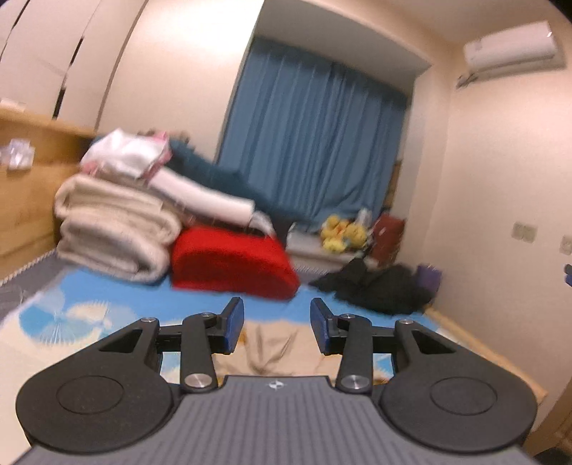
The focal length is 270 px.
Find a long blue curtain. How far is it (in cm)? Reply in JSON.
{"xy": [311, 142], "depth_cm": 227.8}
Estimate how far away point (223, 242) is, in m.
1.111
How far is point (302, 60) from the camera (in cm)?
209.4
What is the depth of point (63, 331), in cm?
54.4
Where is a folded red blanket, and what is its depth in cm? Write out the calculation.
Location: (232, 264)
Opposite edges: (170, 255), (294, 269)
Size in pixels = √((294 - 170)² + (269 - 255)²) = 125 px
Actual size ≈ 55.6 cm
Distance = focal length · actual size / size in pixels = 270 · 55.6 / 125 = 120.1 cm
